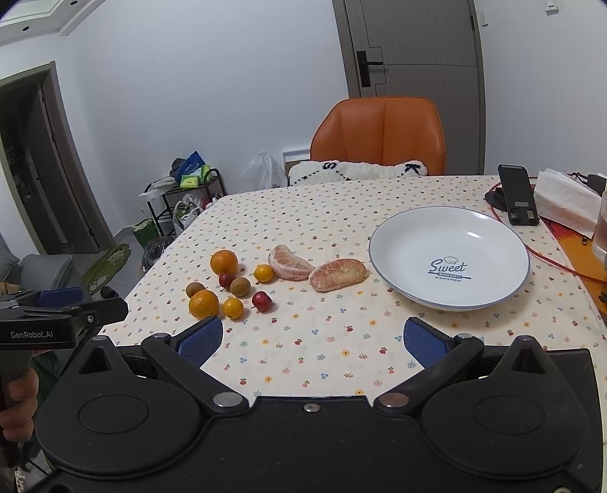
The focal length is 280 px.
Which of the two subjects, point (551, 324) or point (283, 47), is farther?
point (283, 47)

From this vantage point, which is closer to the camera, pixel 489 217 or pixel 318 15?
pixel 489 217

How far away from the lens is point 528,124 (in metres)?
0.94

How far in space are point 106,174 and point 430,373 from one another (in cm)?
296.3

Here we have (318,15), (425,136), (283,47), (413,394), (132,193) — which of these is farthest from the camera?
(132,193)

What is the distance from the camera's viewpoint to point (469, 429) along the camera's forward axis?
0.04 meters

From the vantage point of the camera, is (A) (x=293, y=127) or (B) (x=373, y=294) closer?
(B) (x=373, y=294)

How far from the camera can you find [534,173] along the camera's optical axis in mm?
985

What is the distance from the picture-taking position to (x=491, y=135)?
1.39 meters

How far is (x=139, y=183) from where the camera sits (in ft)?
6.99

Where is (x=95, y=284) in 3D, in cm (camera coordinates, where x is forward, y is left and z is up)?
(184.7, 180.5, -28.4)

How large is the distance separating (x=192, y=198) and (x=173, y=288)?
1655 mm

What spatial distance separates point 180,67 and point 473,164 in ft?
7.04

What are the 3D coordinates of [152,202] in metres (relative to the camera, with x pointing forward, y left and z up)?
(2.036, 1.305, 0.395)

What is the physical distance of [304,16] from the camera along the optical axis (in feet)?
4.19

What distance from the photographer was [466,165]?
1651mm

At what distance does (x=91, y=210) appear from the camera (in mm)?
2086

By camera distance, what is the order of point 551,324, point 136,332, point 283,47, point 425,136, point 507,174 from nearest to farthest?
point 551,324 → point 136,332 → point 507,174 → point 425,136 → point 283,47

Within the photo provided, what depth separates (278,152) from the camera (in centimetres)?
183.3

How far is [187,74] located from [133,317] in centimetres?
188.8

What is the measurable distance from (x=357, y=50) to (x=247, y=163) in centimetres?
107.7

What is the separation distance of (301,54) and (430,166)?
49.28 inches

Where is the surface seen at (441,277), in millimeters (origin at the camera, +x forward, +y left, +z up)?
(320, -157, -33)
